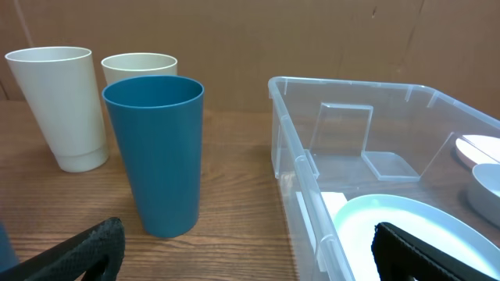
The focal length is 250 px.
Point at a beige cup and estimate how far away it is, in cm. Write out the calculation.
Position in the image: (120, 70)
Endpoints: (104, 70), (177, 60)
Size in the image = sqrt((177 - 104)**2 + (70 - 60)**2) = 74 px
Physical size ~ 8.6 cm
Depth = focal length * physical size / size in the image = 250 * 8.6 / 74 = 29.1 cm
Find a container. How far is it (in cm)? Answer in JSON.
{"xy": [367, 135], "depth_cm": 45.9}
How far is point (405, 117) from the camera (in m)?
0.443
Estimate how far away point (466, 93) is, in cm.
62.0
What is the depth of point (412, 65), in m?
0.581
